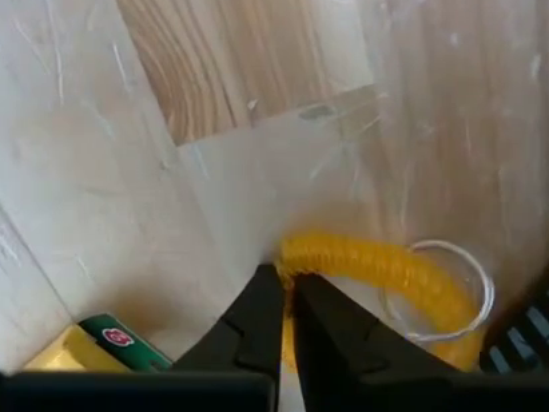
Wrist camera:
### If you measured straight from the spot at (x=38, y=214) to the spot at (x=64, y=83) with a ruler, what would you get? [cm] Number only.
3.1

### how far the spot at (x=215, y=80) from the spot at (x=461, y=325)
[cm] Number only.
8.6

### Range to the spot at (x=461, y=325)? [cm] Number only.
11.4

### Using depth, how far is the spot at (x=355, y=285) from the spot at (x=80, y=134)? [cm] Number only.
7.2

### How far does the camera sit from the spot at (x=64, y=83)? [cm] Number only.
8.4

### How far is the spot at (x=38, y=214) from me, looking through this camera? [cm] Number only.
9.6

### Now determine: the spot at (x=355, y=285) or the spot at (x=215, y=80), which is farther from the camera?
spot at (x=355, y=285)

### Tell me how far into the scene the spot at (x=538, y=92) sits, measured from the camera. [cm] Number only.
9.2

